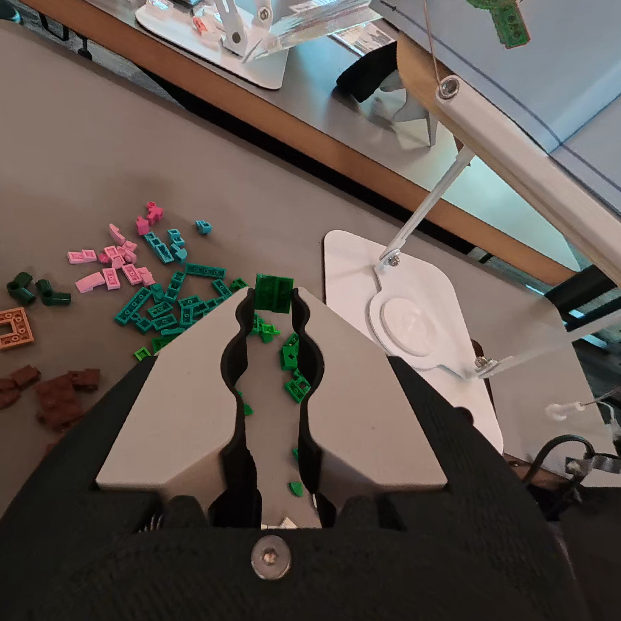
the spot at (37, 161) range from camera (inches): 10
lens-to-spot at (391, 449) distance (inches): 3
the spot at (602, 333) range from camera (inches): 87
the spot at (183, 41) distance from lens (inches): 14
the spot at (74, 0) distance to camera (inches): 13
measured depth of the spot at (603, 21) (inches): 8
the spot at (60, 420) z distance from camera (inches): 6
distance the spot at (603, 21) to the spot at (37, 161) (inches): 15
